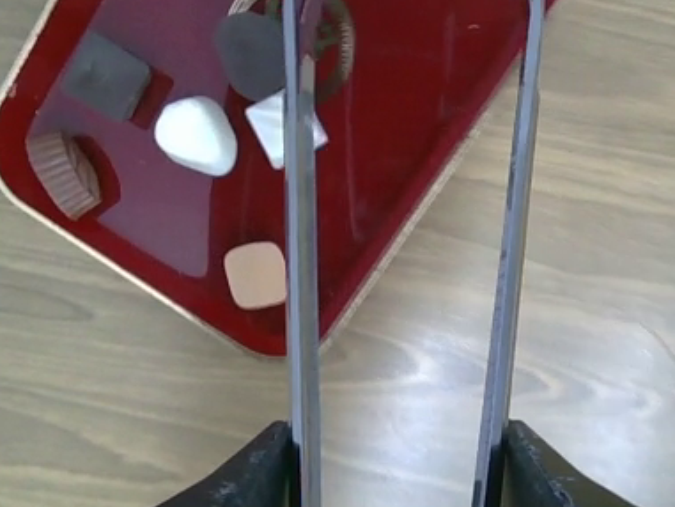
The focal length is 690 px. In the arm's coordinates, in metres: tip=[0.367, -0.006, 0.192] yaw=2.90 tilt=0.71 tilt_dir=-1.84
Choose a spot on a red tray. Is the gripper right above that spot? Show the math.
Red tray: pixel (424, 2)
Where the gripper would land: (394, 325)
Error right in the picture: about 0.014 m
Error up in the picture: about 0.140 m
Picture right, in the arm's axes = (cos(yaw), sin(yaw)) = (cos(2.90), sin(2.90)) = (-0.971, 0.239)
Picture up, in the arm's axes = (-sin(yaw), cos(yaw)) = (-0.239, -0.971)
Move = error right * picture right + error up * picture up = 0.014 * (-0.971, 0.239) + 0.140 * (-0.239, -0.971) = (-0.047, -0.133) m
Goal = tip + move = (0.367, -0.006) + (-0.047, -0.133) = (0.320, -0.139) m
Length of the move = sqrt((-0.047)^2 + (-0.133)^2) = 0.141 m
Lined up (within 0.02 m)? 0.141 >= 0.02, so no
